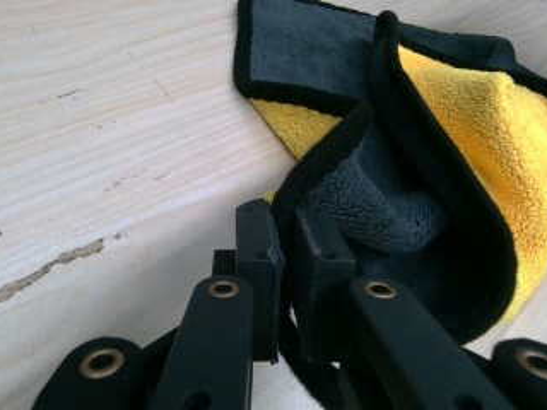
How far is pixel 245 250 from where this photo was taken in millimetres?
82

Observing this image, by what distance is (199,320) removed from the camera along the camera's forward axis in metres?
0.063

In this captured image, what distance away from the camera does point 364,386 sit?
6.5cm

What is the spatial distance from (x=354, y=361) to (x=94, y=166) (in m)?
0.139

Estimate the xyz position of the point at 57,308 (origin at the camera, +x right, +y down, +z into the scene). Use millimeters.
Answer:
(-77, 37, 127)

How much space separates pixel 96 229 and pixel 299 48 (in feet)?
0.574

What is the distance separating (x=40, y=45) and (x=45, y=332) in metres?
0.154

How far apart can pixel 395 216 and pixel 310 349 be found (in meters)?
0.086

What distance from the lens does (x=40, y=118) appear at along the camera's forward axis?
0.543 feet

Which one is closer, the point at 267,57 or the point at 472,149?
the point at 472,149

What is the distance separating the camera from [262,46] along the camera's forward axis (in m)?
0.235

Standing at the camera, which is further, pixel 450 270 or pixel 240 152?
pixel 240 152

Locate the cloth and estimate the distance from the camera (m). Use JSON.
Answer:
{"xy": [397, 161], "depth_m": 0.194}

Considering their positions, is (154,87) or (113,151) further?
(154,87)

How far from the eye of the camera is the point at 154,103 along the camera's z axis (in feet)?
0.625

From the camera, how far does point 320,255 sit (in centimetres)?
7.9

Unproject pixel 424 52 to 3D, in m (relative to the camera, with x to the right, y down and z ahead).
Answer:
(0.103, -0.105, 0.260)

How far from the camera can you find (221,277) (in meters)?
0.075
